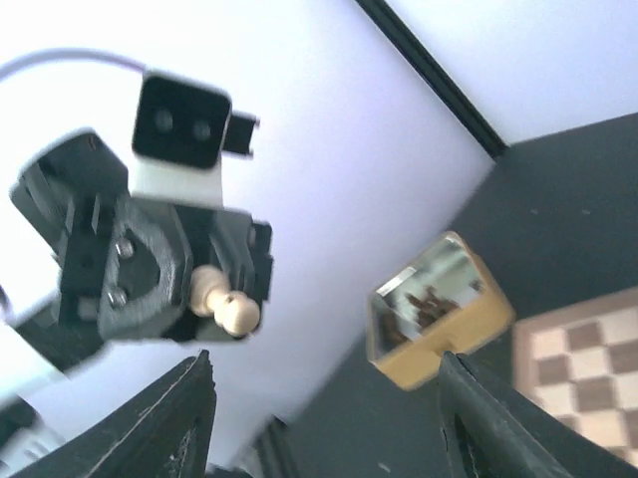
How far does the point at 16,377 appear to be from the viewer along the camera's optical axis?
1.017ft

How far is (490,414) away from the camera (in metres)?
0.066

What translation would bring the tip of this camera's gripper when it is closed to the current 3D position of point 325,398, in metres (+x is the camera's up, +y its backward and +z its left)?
(-0.236, -0.564, -0.015)

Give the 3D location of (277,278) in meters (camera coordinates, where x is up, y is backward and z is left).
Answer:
(-0.073, -0.746, 0.071)

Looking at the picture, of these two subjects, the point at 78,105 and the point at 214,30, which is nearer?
the point at 78,105

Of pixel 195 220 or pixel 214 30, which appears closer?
pixel 195 220

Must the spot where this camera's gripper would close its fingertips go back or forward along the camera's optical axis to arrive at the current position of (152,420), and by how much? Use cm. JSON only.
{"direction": "back", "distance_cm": 3.3}

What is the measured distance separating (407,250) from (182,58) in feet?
1.843

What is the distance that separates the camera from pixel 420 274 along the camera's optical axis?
0.649 metres

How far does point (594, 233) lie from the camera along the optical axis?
45.7 cm

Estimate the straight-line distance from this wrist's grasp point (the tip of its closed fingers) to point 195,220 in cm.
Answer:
11.9

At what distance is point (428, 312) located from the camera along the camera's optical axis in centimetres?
56.4

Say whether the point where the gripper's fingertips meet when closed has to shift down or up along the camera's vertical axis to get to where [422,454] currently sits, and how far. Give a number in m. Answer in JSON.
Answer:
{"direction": "down", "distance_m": 0.203}

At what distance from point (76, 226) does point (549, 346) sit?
0.402 metres

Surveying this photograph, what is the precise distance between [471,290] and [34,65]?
0.764 metres

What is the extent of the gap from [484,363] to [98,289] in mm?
415

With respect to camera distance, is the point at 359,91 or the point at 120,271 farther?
the point at 359,91

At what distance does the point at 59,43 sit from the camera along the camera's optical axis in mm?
634

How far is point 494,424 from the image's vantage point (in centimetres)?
6.5

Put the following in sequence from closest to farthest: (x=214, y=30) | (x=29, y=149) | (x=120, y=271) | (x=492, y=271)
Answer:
1. (x=120, y=271)
2. (x=492, y=271)
3. (x=29, y=149)
4. (x=214, y=30)

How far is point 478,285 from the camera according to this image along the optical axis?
53.7cm

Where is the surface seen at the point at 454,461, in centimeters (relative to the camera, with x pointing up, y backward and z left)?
(-4.8, -8.3, -3.0)

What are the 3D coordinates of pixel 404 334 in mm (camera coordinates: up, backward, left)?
(-144, -598, -137)

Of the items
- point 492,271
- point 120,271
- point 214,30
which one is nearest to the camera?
point 120,271

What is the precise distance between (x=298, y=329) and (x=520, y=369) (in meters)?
0.451

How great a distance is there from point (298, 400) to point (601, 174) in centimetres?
63.2

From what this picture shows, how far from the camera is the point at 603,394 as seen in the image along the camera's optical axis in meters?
0.304
